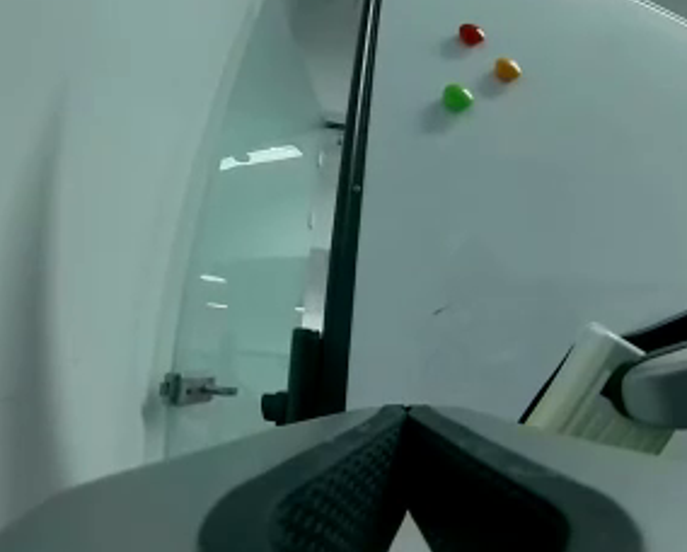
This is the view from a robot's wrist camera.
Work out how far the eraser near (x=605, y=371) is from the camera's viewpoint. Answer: 12.0 cm
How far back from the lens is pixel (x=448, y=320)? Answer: 26.5 cm
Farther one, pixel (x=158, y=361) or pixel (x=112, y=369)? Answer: Pixel (x=158, y=361)
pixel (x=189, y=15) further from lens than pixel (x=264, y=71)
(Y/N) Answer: N
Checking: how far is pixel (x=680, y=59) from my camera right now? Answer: 35.8 cm
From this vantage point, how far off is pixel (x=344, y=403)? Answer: 24.7 cm
